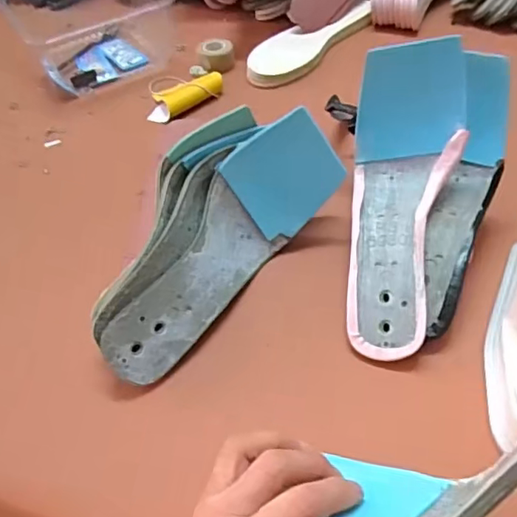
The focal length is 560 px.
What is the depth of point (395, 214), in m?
0.40
